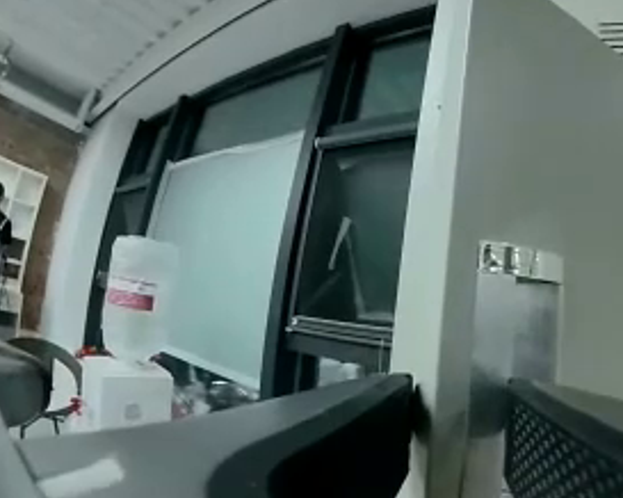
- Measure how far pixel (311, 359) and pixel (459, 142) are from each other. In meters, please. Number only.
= 1.5
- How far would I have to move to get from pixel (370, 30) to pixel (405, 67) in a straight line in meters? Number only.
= 0.3
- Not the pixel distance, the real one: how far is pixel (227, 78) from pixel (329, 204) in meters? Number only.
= 1.5
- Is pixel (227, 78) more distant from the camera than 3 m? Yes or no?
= no
